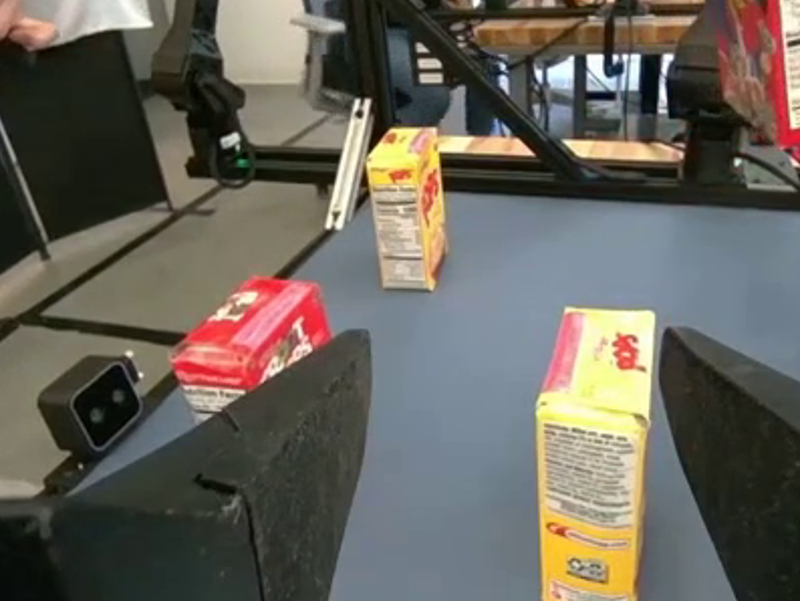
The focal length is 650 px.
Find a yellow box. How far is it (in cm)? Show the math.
Position in the image: (597, 394)
Edges: (537, 459), (644, 465)
Span in pixels = √((644 - 537)² + (465 - 459)²) = 107 px
Real span ≈ 4.2 cm
Depth = focal length × real span / span in pixels = 650 × 4.2 / 107 = 25.5 cm
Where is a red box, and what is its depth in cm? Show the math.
Position in the image: (264, 329)
Edges: (180, 380), (318, 291)
Span in pixels = √((318 - 180)² + (380 - 291)²) = 164 px
Real span ≈ 7.9 cm
Depth = focal length × real span / span in pixels = 650 × 7.9 / 164 = 31.3 cm
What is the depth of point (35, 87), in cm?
245.0
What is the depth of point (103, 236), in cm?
273.8
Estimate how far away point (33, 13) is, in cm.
228.3
